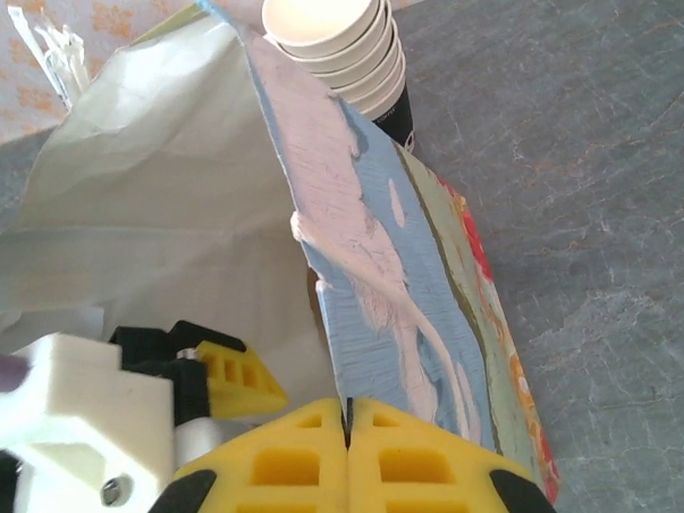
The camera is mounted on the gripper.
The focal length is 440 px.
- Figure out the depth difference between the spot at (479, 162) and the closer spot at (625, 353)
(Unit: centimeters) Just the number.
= 9.8
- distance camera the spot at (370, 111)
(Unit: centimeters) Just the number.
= 36.2
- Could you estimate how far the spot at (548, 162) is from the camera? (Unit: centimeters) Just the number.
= 40.5
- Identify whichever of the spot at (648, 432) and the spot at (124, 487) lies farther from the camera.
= spot at (648, 432)
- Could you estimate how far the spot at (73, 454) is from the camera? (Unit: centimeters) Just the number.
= 9.8
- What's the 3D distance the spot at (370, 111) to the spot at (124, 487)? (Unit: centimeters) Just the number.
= 32.5
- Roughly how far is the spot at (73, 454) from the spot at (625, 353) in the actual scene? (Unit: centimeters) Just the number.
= 36.3
